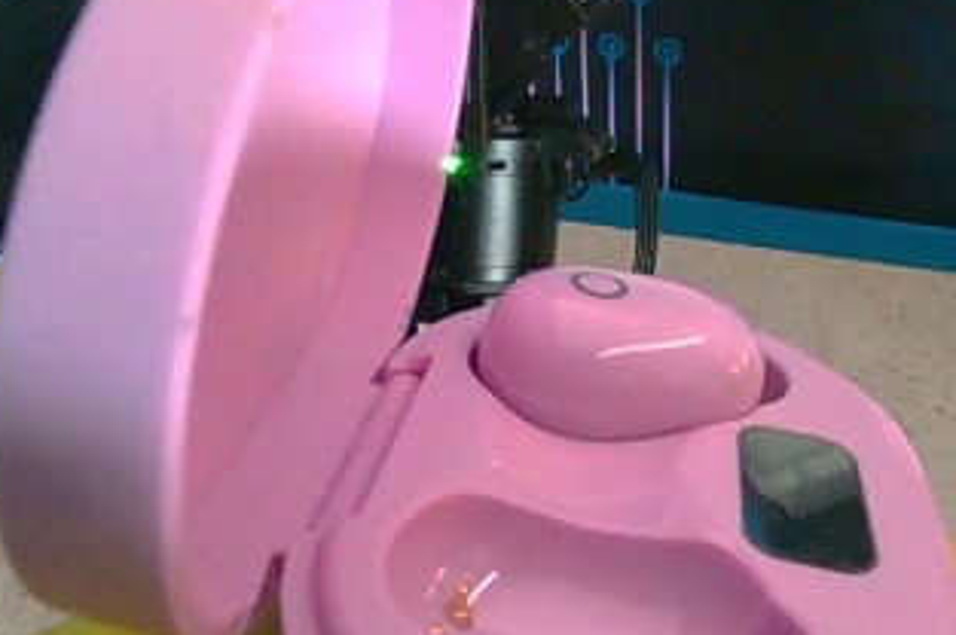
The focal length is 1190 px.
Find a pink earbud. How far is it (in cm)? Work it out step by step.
Location: (603, 358)
Edges: (478, 354), (762, 354)
Size in the image = 762 − 478 = 284 px
Physical size ≈ 2.2 cm
Distance = focal length × physical size ÷ size in the image = 1190 × 2.2 ÷ 284 = 9.2 cm
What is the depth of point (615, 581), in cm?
7.2
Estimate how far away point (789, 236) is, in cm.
73.5
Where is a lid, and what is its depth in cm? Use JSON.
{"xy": [135, 297], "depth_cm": 5.7}
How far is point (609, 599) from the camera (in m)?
0.07
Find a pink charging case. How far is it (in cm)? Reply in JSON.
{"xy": [609, 575], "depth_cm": 7.3}
